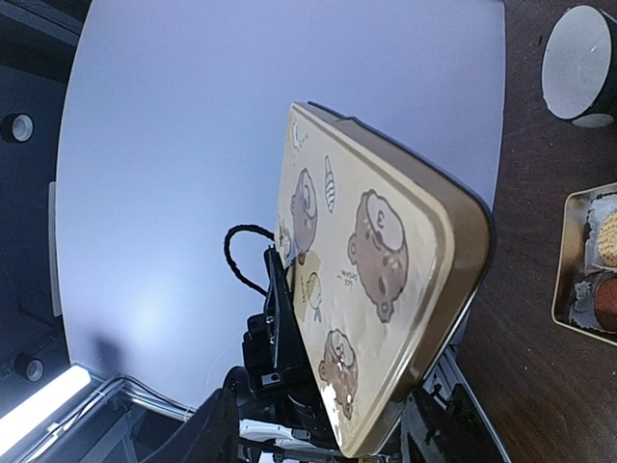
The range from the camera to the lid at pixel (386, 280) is 84 millimeters.
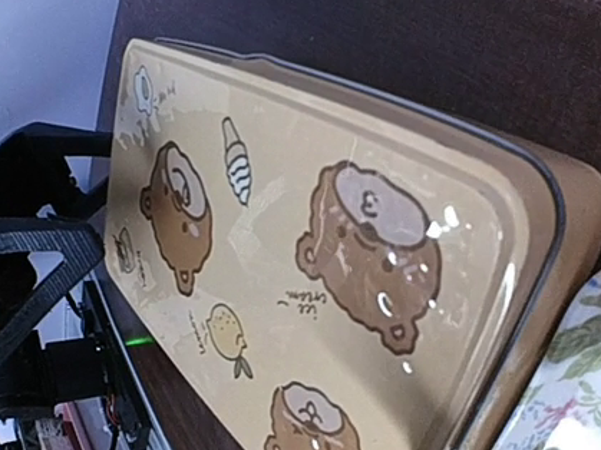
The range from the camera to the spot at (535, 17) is 117 millimeters.
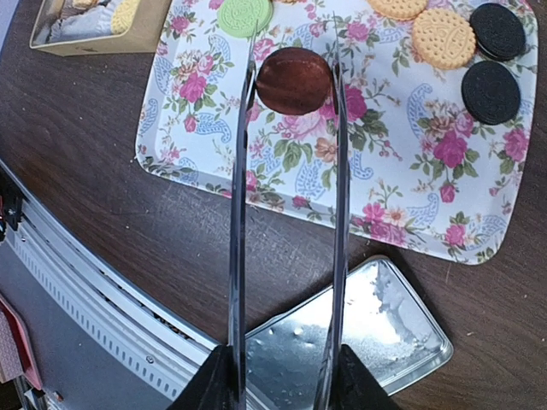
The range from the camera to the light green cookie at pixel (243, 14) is 191 millimeters.
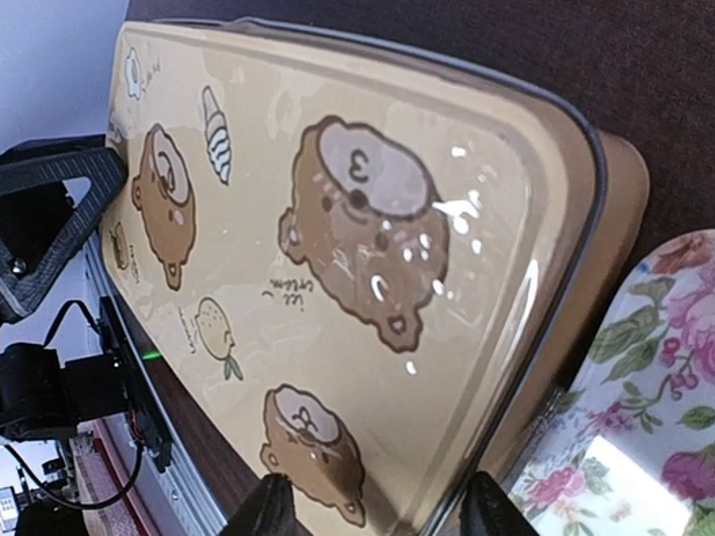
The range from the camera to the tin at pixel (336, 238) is 86 millimeters.
